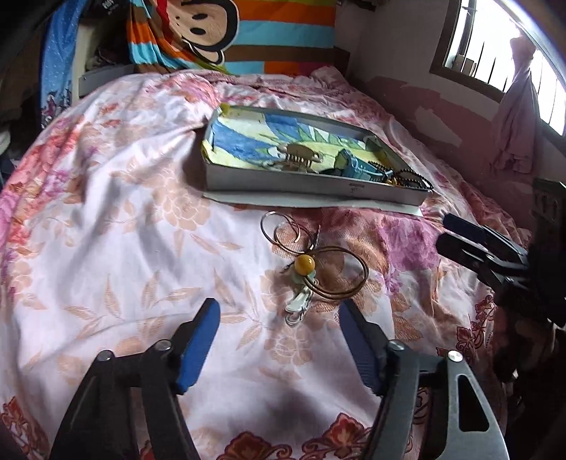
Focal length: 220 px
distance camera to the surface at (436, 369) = 57 millimetres
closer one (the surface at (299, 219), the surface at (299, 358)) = The surface at (299, 358)
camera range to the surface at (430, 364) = 60 millimetres
